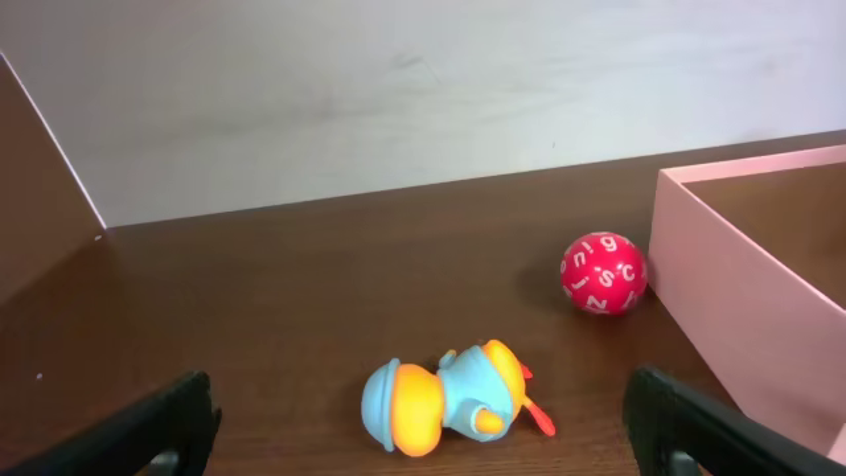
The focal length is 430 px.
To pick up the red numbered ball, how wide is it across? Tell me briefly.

It's about 6.1 centimetres across.

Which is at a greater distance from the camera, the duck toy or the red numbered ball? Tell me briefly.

The red numbered ball is further.

